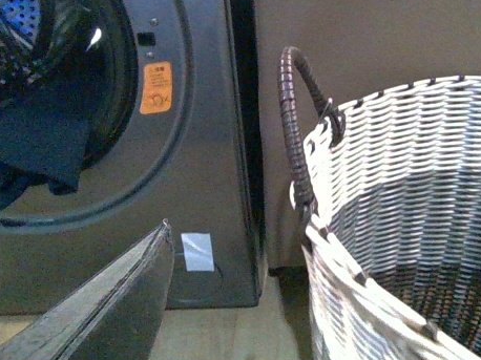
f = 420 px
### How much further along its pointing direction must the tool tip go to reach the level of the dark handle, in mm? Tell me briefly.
Close to 196 millimeters.

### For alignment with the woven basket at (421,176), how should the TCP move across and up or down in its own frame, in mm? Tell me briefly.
Shift 129 millimeters right and 209 millimeters down.

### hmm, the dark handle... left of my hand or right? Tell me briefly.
For the dark handle, it's left.

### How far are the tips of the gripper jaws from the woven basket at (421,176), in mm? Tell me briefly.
Around 404 millimeters, I'd say.

